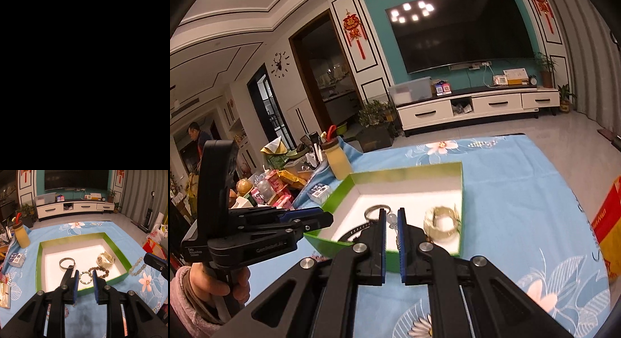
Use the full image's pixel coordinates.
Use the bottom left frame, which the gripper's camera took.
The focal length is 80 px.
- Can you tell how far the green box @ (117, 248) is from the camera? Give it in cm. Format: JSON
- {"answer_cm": 27.1}
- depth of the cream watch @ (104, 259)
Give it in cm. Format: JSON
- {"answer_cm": 26.7}
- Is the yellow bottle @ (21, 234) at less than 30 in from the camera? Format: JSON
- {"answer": true}
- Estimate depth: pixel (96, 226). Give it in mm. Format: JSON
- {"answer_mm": 515}
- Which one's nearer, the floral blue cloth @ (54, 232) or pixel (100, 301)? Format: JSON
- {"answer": "pixel (100, 301)"}
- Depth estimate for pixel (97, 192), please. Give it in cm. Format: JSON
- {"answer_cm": 171.9}
